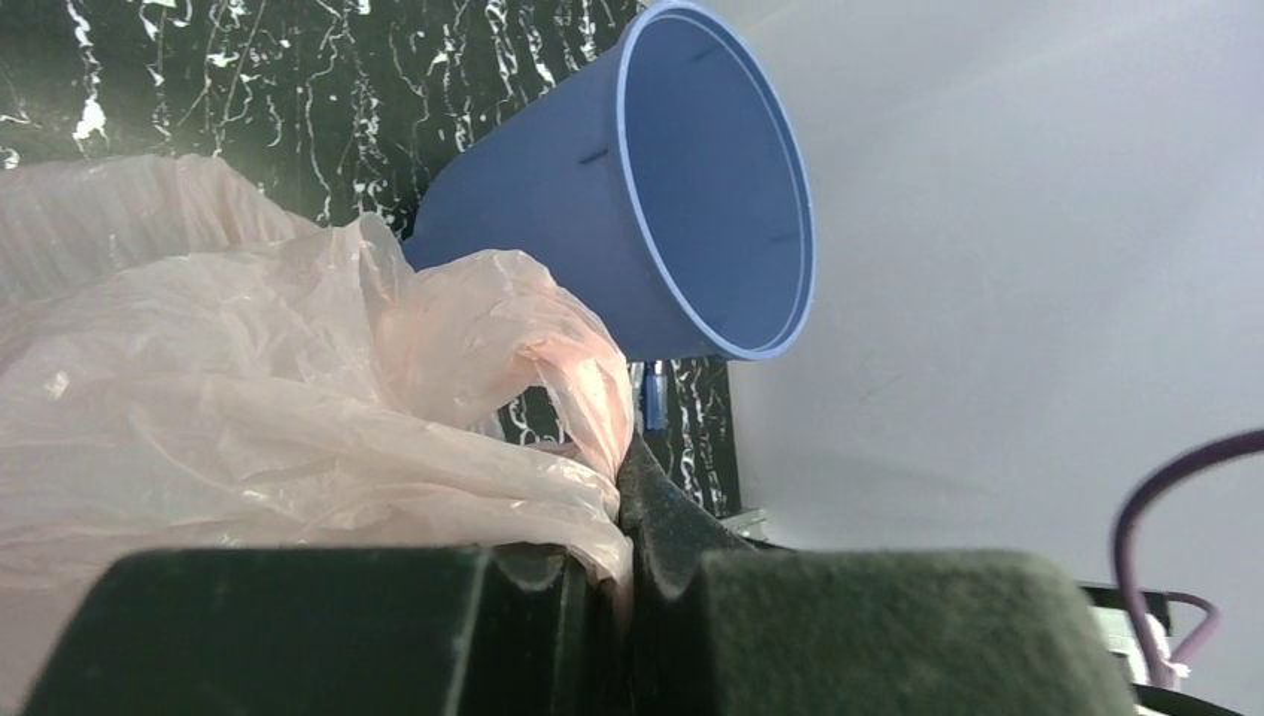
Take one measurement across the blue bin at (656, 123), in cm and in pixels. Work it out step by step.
Real span ≈ 21.5 cm
Edge pixels: (537, 102), (736, 359)
Apparent span = √((736 - 537)² + (359 - 102)²) = 325 px
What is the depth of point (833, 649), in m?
0.030
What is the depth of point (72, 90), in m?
0.392
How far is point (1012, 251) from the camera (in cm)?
72.3
